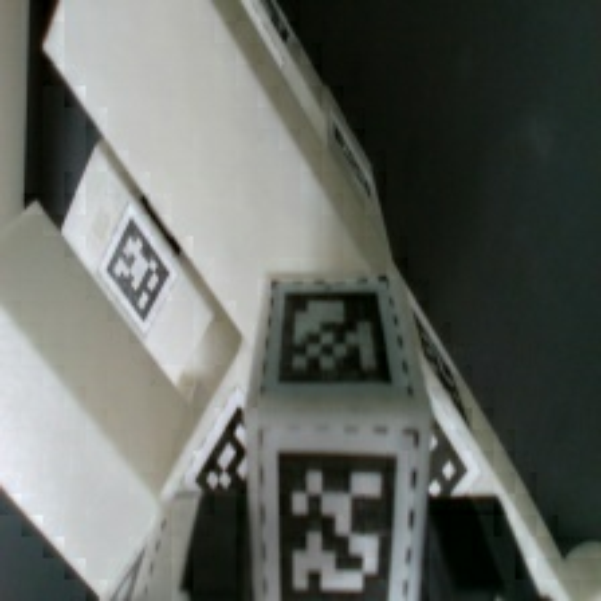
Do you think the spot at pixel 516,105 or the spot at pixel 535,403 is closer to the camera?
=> spot at pixel 516,105
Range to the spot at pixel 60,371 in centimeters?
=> 11.0
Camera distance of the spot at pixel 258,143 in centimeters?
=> 9.8
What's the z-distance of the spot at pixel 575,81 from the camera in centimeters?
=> 18.6
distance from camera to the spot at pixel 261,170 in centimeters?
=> 9.9
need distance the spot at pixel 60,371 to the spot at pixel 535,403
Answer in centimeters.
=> 21.5
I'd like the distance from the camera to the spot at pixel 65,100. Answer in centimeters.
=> 19.4
